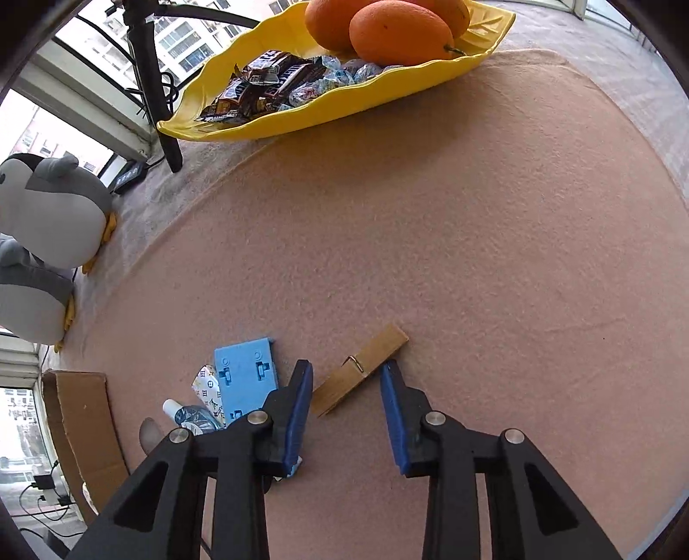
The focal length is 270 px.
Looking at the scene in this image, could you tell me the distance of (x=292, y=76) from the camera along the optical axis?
0.150 m

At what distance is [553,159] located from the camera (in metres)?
0.116

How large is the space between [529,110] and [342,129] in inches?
5.71

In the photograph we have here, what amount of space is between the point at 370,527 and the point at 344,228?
176 mm

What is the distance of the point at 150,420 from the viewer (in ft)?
0.536

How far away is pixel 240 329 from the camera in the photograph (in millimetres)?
151

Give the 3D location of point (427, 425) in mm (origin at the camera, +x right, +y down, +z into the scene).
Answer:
(25, 39, 73)

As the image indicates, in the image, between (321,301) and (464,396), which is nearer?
(464,396)

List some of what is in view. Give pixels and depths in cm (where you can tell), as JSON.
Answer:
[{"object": "blue plastic stand", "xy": [246, 375], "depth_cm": 13.3}, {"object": "small bottle", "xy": [190, 416], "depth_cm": 13.6}, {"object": "sachet", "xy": [207, 384], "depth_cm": 14.0}, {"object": "black tripod leg", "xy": [151, 78]}, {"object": "wooden clothespin", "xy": [366, 366], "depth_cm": 11.9}, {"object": "yellow tray", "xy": [302, 112], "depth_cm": 10.7}]

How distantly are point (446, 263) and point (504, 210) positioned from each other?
4.9 centimetres

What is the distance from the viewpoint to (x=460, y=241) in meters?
0.127

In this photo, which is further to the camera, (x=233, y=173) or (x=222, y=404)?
(x=233, y=173)

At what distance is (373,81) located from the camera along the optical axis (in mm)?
94

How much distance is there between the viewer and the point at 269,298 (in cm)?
14.9

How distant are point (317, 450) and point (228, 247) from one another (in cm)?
13.7

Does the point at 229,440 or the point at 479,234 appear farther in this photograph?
the point at 479,234

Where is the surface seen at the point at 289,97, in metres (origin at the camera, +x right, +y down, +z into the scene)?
(-0.042, -0.148, 0.150)

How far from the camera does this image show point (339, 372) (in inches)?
4.75
